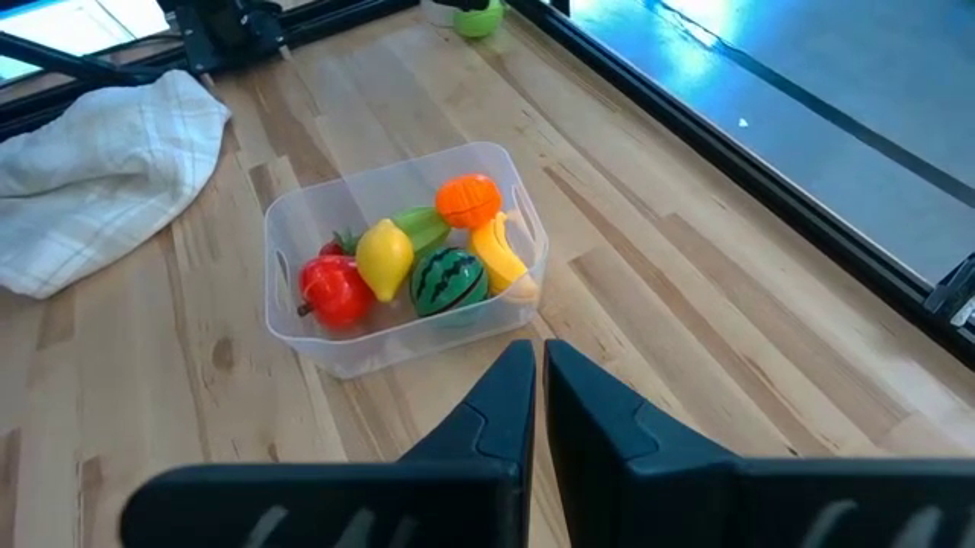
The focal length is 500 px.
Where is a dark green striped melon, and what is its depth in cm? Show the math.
Pixel: (448, 280)
Opposite edges: (410, 289), (483, 268)
Size in pixels = √((483 − 410)² + (289 − 268)²) = 76 px
True size ≈ 5.7 cm
Distance = focal length × true size / size in pixels = 500 × 5.7 / 76 = 37.5 cm
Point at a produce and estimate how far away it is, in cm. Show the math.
Pixel: (384, 251)
Opposite edges: (364, 280), (407, 237)
Size in pixels = √((407 − 364)² + (280 − 237)²) = 61 px
True size ≈ 4.7 cm
Distance = focal length × true size / size in pixels = 500 × 4.7 / 61 = 38.5 cm
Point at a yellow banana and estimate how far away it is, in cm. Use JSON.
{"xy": [489, 242], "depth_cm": 39.5}
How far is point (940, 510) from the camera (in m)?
0.036
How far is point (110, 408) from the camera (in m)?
0.387
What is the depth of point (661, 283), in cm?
41.1
